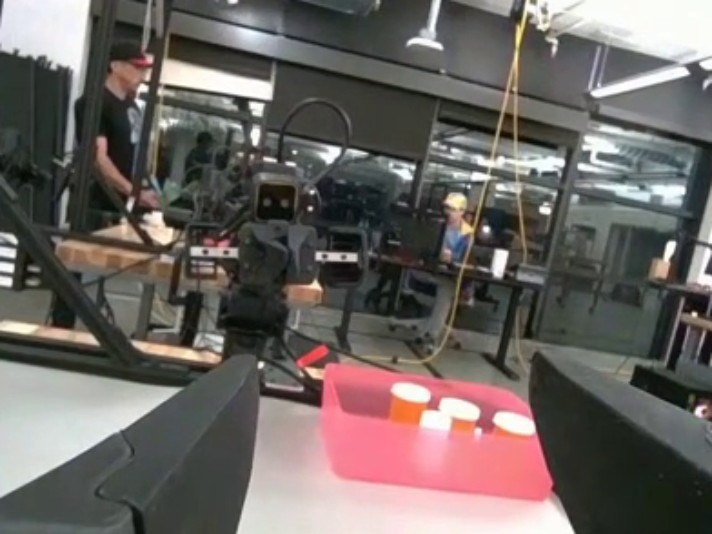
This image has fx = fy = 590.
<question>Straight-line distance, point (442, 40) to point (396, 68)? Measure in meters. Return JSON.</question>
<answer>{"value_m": 0.4}</answer>
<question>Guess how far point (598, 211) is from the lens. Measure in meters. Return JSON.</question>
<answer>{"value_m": 4.4}</answer>
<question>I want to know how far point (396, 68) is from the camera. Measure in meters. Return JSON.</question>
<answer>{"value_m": 4.1}</answer>
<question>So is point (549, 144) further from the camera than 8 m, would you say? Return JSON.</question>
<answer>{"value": false}</answer>
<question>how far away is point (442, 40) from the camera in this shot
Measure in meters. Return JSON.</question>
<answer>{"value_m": 4.2}</answer>
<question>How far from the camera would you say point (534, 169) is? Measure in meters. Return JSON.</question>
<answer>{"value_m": 4.3}</answer>
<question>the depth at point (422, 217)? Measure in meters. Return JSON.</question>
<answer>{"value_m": 3.9}</answer>
